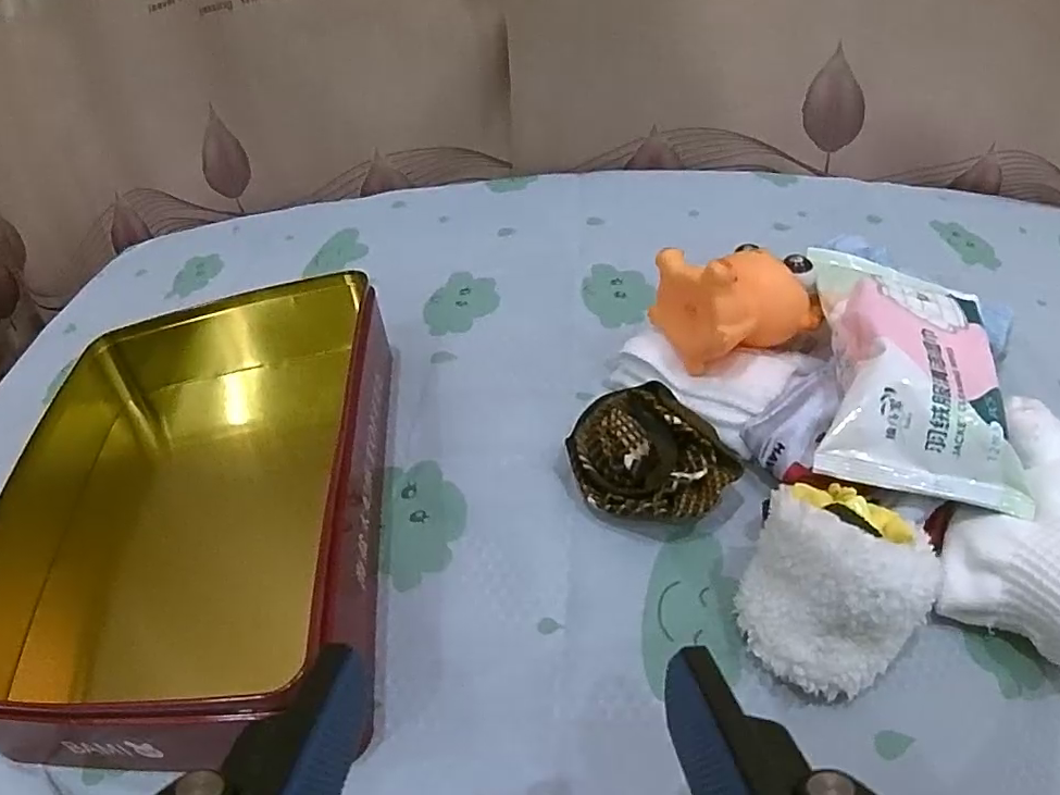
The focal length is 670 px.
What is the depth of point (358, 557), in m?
0.227
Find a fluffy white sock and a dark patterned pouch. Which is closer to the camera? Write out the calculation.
Fluffy white sock: at (835, 604), depth: about 18.0 cm
Dark patterned pouch: at (650, 462), depth: about 24.6 cm
Compare the depths: 18.0 < 24.6
Closer to the camera: fluffy white sock
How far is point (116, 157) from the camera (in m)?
0.495
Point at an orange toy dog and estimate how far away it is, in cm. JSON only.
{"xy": [726, 310], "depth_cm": 25.3}
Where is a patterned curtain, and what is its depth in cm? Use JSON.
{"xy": [416, 0], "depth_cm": 39.0}
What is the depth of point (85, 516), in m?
0.294
